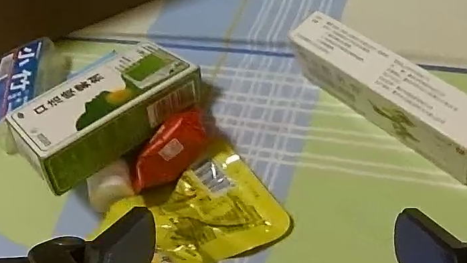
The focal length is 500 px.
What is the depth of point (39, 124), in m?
0.26
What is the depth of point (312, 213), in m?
0.26
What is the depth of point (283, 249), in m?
0.26
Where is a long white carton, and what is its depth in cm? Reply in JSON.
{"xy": [430, 115], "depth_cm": 23.3}
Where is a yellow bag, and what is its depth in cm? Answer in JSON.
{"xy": [218, 212], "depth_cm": 26.7}
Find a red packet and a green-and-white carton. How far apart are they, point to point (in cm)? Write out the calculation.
Red packet: at (177, 142), depth ≈ 27.7 cm
Green-and-white carton: at (107, 109), depth ≈ 27.3 cm
Offset across the image ≈ 4.4 cm
Depth offset = 27.7 − 27.3 = 0.4 cm
Total distance = √(offset across the image² + depth offset²) = √(4.4² + 0.4²) = 4.4 cm
